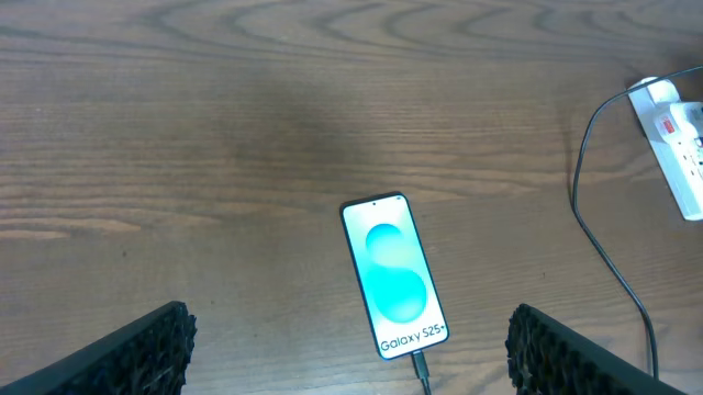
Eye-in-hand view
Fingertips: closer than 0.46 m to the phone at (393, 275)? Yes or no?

Yes.

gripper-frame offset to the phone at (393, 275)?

Right 0.041 m, down 0.160 m and forward 0.222 m.

